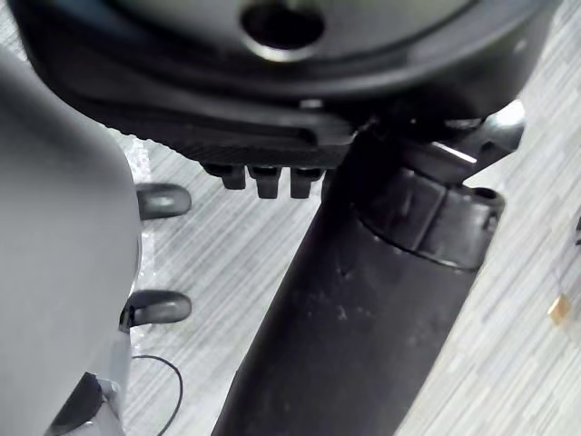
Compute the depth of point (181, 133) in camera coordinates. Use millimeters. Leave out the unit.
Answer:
63
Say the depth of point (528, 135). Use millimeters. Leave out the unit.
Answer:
837
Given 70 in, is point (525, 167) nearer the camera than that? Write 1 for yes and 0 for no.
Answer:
1
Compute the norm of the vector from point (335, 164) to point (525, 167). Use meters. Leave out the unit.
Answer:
1.047
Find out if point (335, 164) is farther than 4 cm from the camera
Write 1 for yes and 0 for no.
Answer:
1
